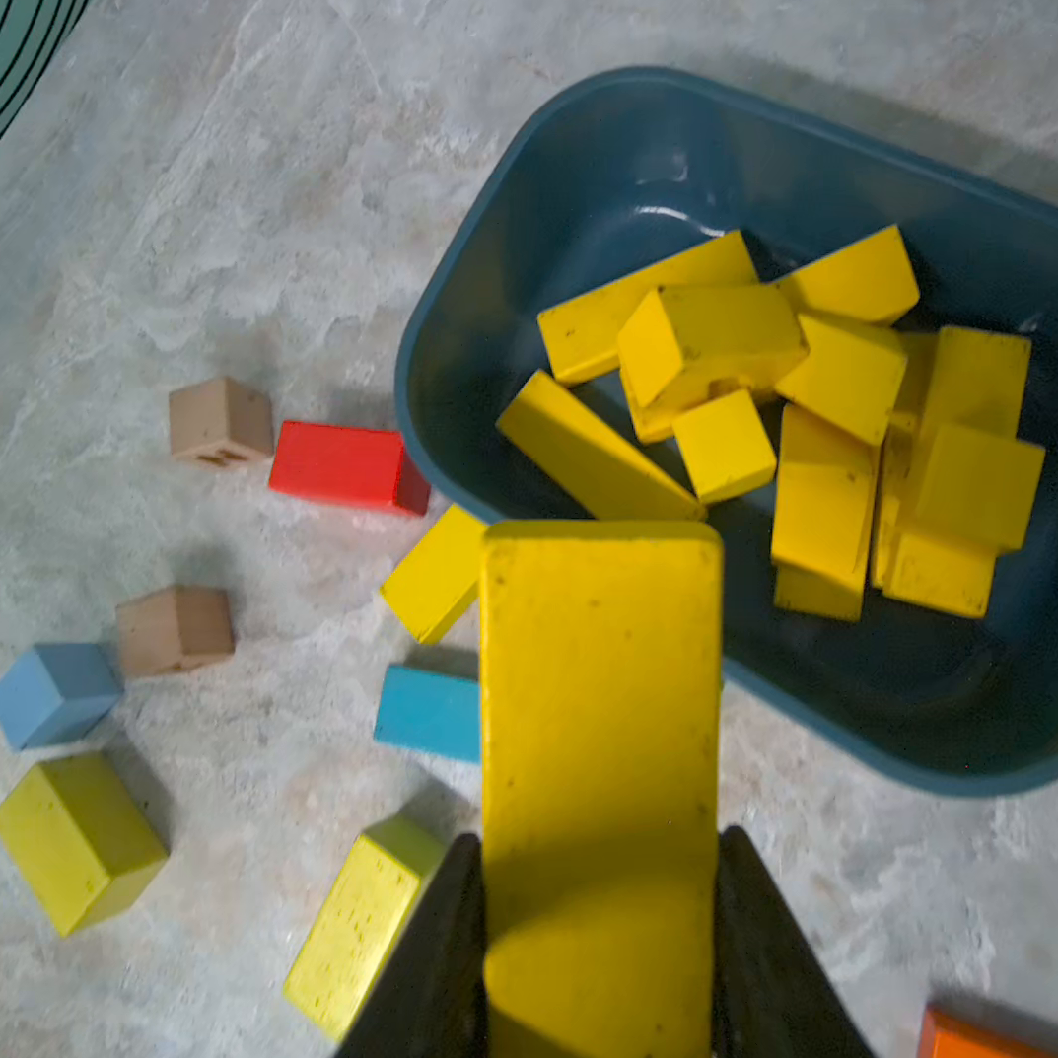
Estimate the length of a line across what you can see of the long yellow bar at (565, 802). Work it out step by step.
Real size ≈ 2.8 cm
Opposite edges: (482, 802), (717, 802)
Apparent size = 717 − 482 = 235 px
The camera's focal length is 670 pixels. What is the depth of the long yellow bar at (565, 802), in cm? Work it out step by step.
Depth = focal length × real size / apparent size = 670 × 2.8 / 235 = 8.0 cm
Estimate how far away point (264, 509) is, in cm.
29.7
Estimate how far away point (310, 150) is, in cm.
33.0
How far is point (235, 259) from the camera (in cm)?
32.5
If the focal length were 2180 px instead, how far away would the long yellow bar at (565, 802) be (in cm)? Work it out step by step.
Depth = focal length × real size / apparent size = 2180 × 2.8 / 235 = 26.0 cm
